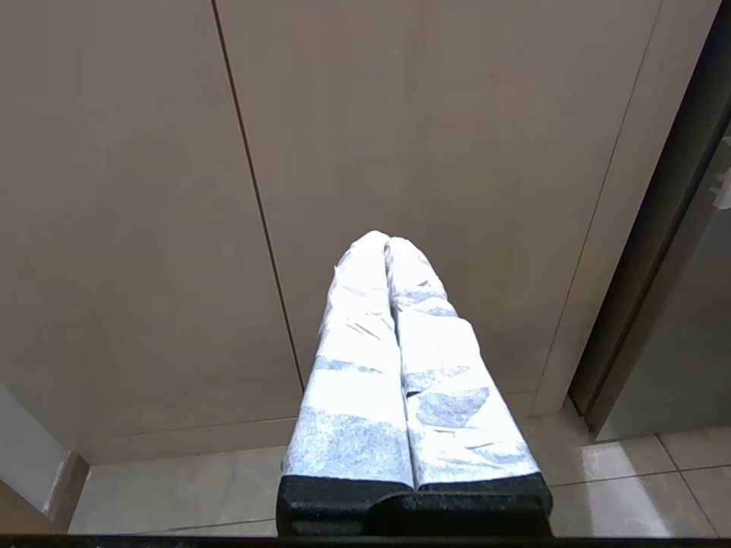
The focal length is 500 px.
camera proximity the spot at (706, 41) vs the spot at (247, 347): spot at (706, 41)
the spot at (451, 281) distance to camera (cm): 76.4
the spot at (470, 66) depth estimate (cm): 55.4
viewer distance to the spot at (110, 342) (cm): 78.5
